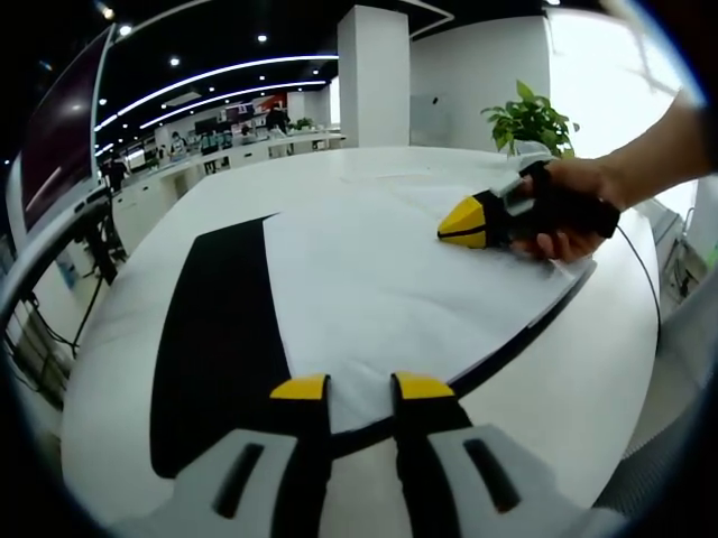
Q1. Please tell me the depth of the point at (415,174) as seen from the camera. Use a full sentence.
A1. The point at (415,174) lies at roughly 517 mm from the camera.

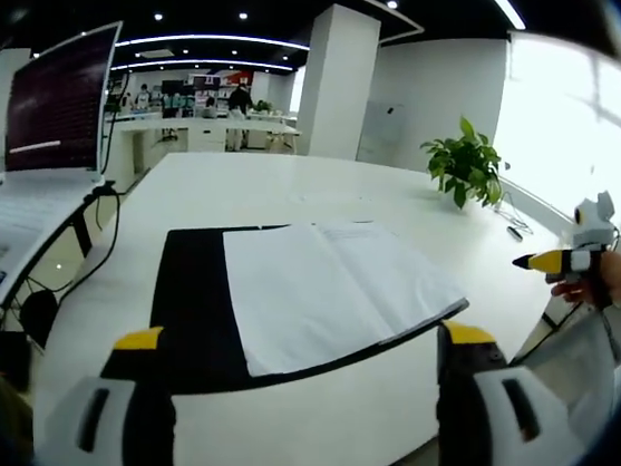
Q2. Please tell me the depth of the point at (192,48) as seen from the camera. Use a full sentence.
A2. The point at (192,48) lies at roughly 4035 mm from the camera.

